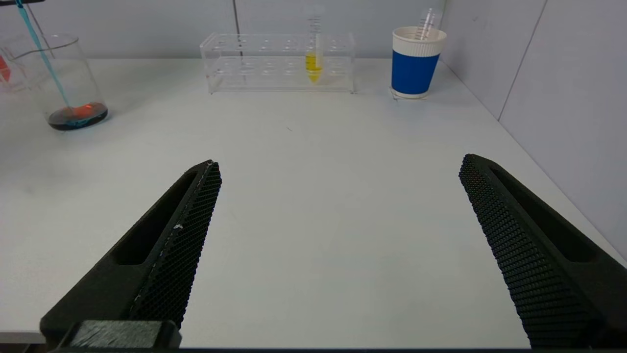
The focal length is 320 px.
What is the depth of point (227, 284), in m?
0.245
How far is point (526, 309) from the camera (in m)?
0.084
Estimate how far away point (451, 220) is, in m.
0.297
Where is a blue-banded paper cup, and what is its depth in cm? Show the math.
Location: (417, 53)
Edge pixels: (417, 97), (419, 39)
Span in pixels = sqrt((419 - 417)**2 + (97 - 39)**2) = 58 px
Actual span ~ 8.8 cm
Depth = focal length * actual span / span in pixels = 320 * 8.8 / 58 = 48.6 cm
